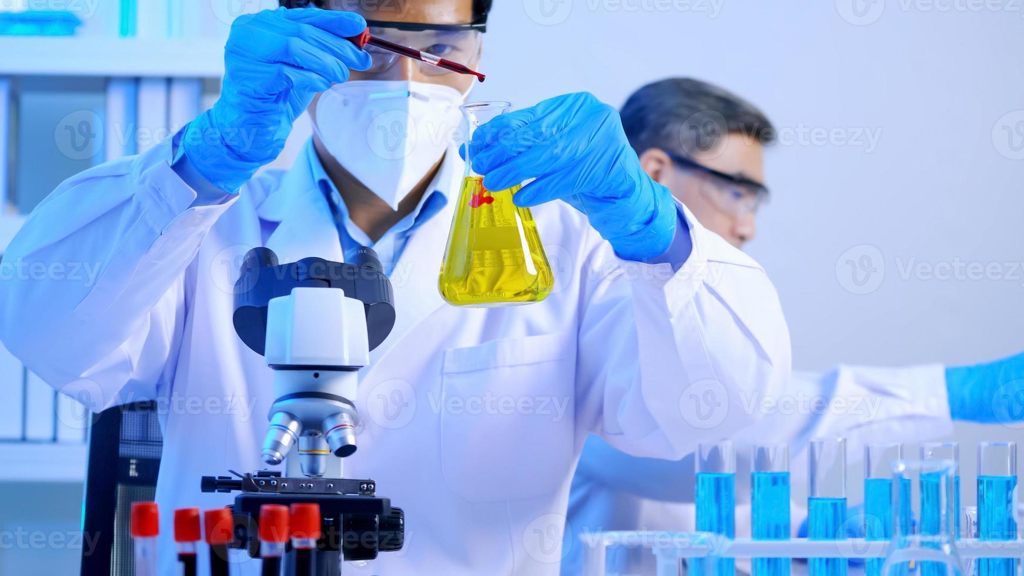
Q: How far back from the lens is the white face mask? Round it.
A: roughly 1.2 meters
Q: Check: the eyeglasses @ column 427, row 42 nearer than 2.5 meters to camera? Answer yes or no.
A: yes
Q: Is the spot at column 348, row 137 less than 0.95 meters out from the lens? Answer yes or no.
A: no
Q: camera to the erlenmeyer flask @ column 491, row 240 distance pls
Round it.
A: roughly 1.1 meters
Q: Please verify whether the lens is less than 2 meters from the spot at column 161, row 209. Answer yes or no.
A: yes
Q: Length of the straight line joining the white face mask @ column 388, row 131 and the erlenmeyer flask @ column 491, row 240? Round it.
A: roughly 0.2 meters
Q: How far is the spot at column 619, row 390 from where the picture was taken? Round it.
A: roughly 1.2 meters
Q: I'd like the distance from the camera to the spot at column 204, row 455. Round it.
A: roughly 1.2 meters
